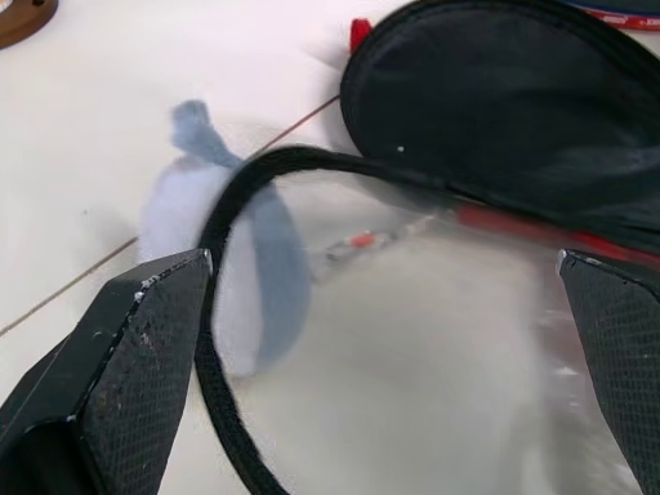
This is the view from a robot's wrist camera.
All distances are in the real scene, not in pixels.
1. How far is the spot at (106, 298) away from the spot at (533, 490)? Spell it out.
Seventeen centimetres.
2. Check whether the spot at (633, 300) lies at a greater depth than the spot at (533, 490). (Y/N)
N.
3. Distance of the spot at (600, 348) from the lens? Spell it out.
Nine centimetres.
